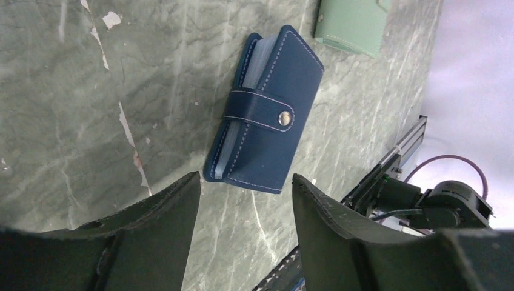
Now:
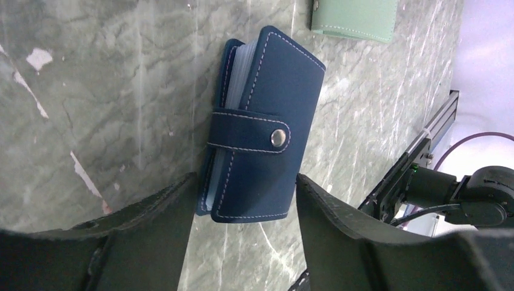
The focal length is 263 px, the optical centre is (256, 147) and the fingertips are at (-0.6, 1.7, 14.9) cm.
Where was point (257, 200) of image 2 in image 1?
[260, 171]
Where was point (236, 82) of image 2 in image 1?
[254, 68]
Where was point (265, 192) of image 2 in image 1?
[268, 165]
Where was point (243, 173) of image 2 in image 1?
[253, 145]
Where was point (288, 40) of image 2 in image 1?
[301, 40]
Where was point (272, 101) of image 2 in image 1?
[283, 87]
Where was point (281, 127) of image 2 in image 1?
[288, 110]
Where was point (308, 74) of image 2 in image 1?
[311, 72]
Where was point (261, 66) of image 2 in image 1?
[278, 57]
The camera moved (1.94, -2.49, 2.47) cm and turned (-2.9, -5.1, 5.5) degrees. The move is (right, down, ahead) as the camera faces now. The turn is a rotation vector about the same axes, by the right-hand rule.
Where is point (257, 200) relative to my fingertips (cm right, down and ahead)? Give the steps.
Match in image 1: (260, 171)
Lens distortion: small
With the camera's turn undone = (260, 171) rotated by (2.9, 5.1, -5.5) degrees = (285, 156)
Disparity in y = 156 - 200 = -44 px
Pixels from centre = 156 - 147 = 9 px
Depth = (focal length * move down - pixels from centre * move ahead) / disparity = (263 * (-2.49) - 9 * 2.47) / (-44) = (-654.87 - 22.23) / (-44) = -677.1 / (-44) = 15.4 cm
Right of the camera = (x - centre x) * depth / focal length = (257 - 256) * 15.4 / 263 = 0.1 cm
Down from the camera = (y - centre y) * depth / focal length = (200 - 147) * 15.4 / 263 = 3.1 cm
Offset = (right, down, depth) - fingertips = (0.1, 3.1, 15.4) - (-0.6, 1.7, 14.9) = (0.7, 1.4, 0.5) cm
Is that point where the fingertips would close? maybe
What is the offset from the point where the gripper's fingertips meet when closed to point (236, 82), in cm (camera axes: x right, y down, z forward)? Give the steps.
Match in image 1: (254, 68)
Lens distortion: small
With the camera's turn undone = (254, 68) rotated by (2.9, 5.1, -5.5) degrees = (269, 53)
Disparity in x = 269 - 236 = 33 px
Pixels from centre = 269 - 256 = 13 px
Depth = (focal length * move right - pixels from centre * move ahead) / disparity = (263 * 1.94 - 13 * 2.47) / 33 = (510.22 - 32.11) / 33 = 478.11 / 33 = 14.5 cm
Right of the camera = (x - centre x) * depth / focal length = (236 - 256) * 14.5 / 263 = -1.1 cm
Down from the camera = (y - centre y) * depth / focal length = (82 - 147) * 14.5 / 263 = -3.6 cm
Offset = (right, down, depth) - fingertips = (-1.1, -3.6, 14.5) - (-0.6, 1.7, 14.9) = (-0.5, -5.3, -0.4) cm
Is that point where the fingertips would close? no
